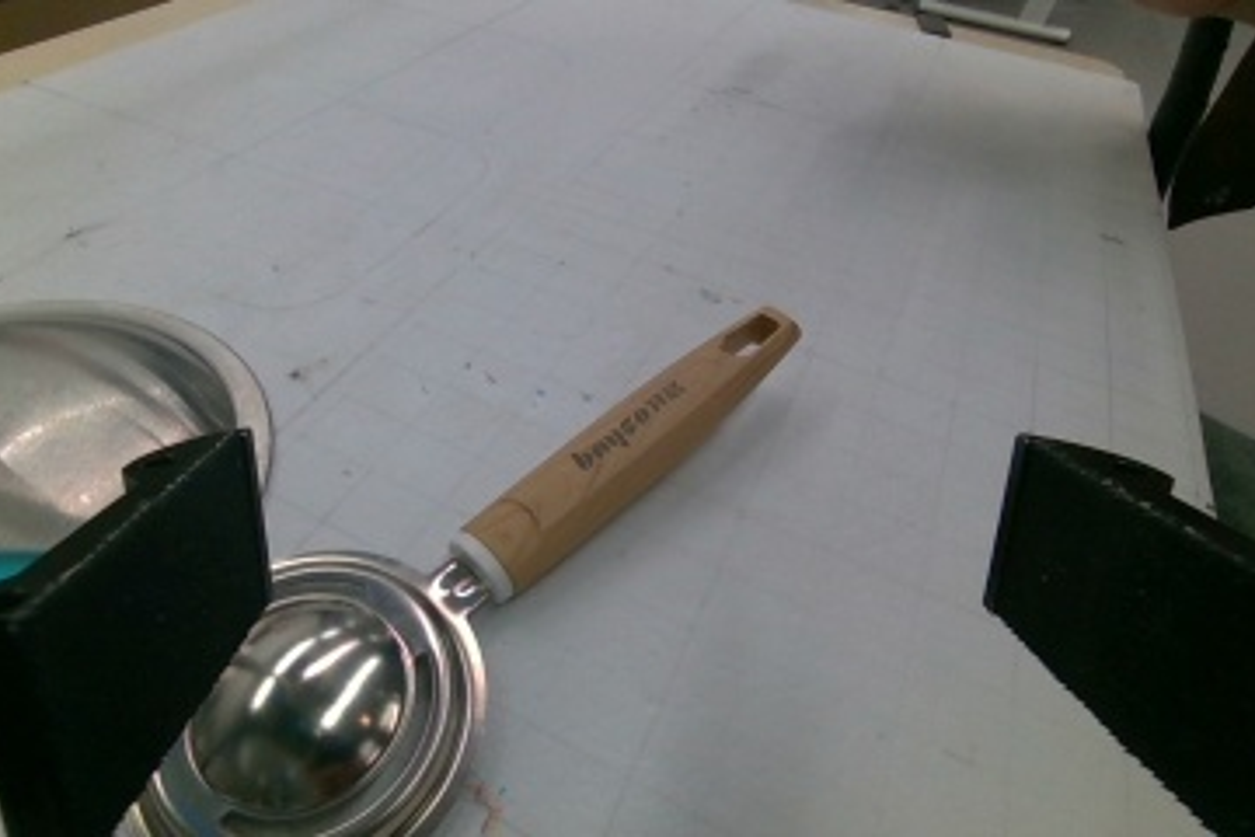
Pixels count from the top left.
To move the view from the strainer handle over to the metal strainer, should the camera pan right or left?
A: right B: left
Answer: B
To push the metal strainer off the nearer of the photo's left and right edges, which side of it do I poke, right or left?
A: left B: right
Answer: B
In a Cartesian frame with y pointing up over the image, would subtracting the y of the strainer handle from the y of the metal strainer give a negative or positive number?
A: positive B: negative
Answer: B
